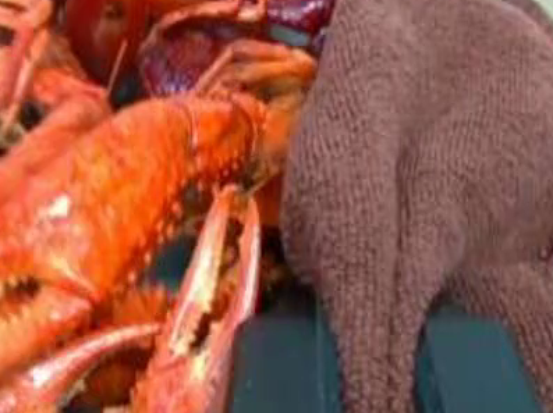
> please estimate depth for the rust-red towel @ column 447, row 128
A rough figure will do.
14 cm
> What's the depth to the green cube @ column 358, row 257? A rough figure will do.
No green cube in view, so I can't say.
> How far does pixel column 393, row 31 lie from the point of view of this shot? A rough figure will do.
14 cm
> How far away does pixel column 446, row 14 sit from the point where this was shot? A rough figure will do.
15 cm
